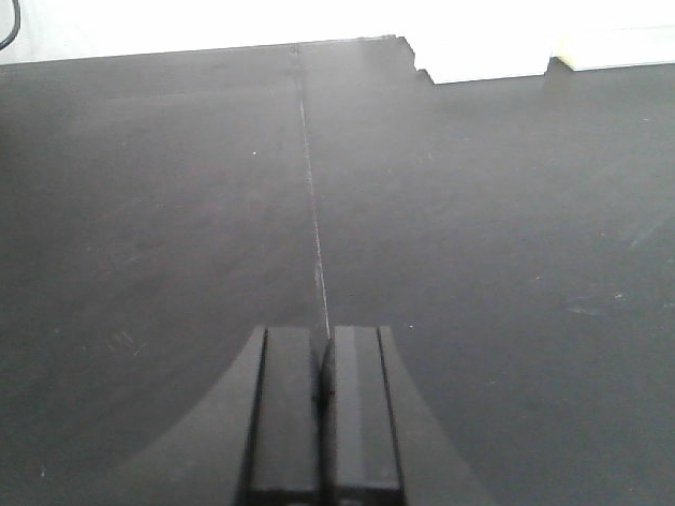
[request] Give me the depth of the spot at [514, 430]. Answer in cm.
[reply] 25.4 cm or so.
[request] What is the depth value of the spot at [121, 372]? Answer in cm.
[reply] Looks like 28.9 cm.
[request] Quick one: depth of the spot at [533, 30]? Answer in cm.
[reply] Roughly 57.3 cm.
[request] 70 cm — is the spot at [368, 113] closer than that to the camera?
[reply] Yep.
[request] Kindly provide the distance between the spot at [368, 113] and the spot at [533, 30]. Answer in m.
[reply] About 0.204 m apart.
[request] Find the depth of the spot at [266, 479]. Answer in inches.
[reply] Roughly 3.0 in from the viewpoint.
